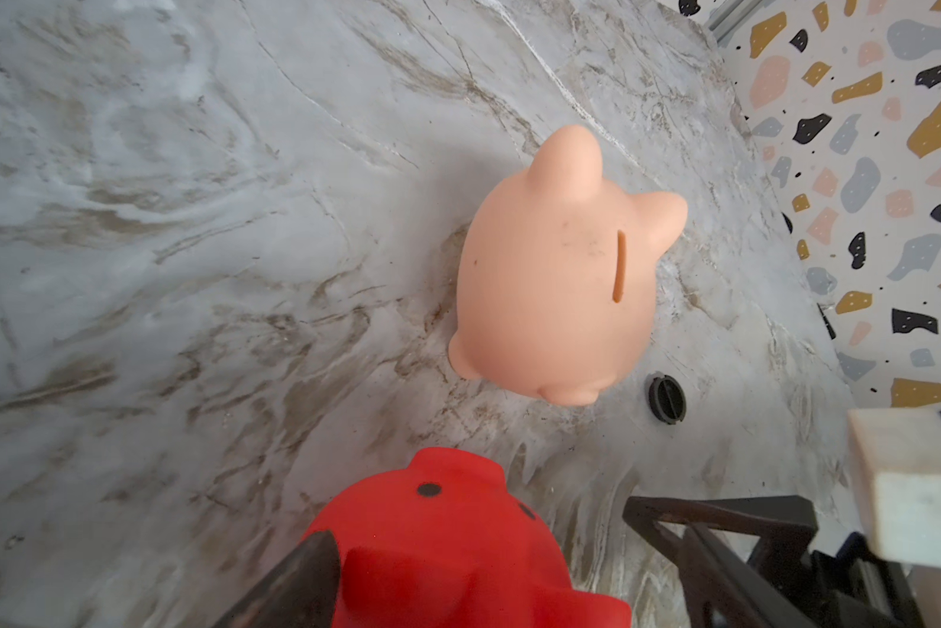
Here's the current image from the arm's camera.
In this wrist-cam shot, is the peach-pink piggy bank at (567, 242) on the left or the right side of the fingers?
Right
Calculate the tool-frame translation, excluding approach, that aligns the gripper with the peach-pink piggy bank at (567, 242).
Right 0.9 inches; up 1.6 inches
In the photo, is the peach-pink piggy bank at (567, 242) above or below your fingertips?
Above
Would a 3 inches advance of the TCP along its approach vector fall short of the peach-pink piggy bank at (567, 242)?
Yes
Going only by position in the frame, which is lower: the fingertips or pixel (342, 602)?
Pixel (342, 602)
